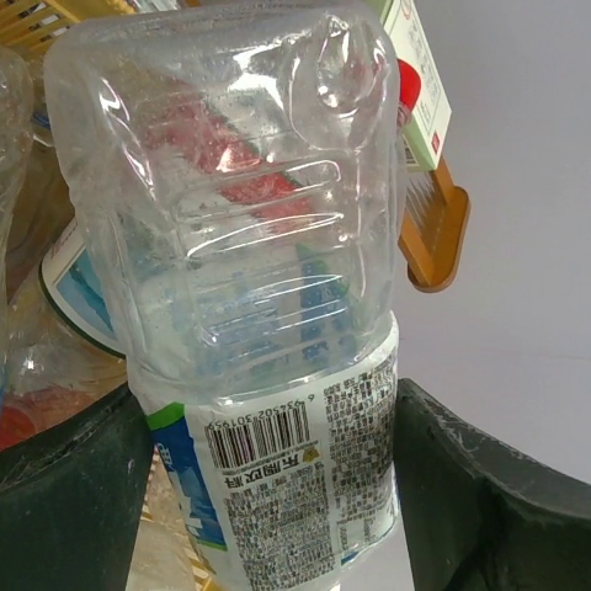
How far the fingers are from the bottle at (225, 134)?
Approx. 7.7 centimeters
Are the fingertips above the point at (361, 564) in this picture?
Yes
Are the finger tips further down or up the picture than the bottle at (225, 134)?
Down
